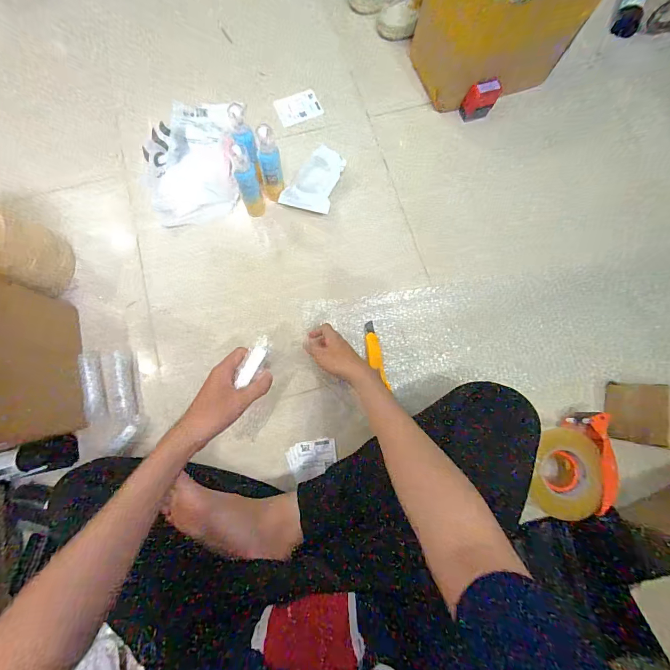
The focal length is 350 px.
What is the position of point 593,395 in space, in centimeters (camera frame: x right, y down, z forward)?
(51.0, 11.6, 72.5)

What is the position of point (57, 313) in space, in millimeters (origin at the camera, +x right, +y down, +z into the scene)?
(-541, -43, 654)

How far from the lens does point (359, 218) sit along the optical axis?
30.36 inches

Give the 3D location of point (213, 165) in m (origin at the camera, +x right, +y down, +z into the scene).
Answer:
(-0.277, -0.386, 0.760)

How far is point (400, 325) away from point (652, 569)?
0.531 m

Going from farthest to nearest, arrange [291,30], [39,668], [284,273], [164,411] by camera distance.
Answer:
[291,30], [284,273], [164,411], [39,668]

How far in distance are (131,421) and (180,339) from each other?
175 millimetres

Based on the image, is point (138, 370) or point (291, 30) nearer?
point (138, 370)

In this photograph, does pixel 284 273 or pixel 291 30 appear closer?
pixel 284 273

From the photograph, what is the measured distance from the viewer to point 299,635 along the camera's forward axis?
38.3 cm

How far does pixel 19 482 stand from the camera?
1.947 ft

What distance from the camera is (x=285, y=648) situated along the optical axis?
14.29 inches

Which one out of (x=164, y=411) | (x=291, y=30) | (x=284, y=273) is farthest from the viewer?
(x=291, y=30)

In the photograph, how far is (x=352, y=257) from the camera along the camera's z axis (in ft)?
2.489

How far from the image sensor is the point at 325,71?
0.894m

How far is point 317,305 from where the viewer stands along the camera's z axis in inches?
28.76

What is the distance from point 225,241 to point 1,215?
1.218 ft

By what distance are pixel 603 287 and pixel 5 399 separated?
1.138 m

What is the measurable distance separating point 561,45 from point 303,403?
958mm

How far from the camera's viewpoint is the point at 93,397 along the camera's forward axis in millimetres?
650

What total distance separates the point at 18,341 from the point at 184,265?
1.032ft

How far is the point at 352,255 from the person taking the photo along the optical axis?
0.759 metres

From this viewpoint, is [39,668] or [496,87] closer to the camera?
[39,668]
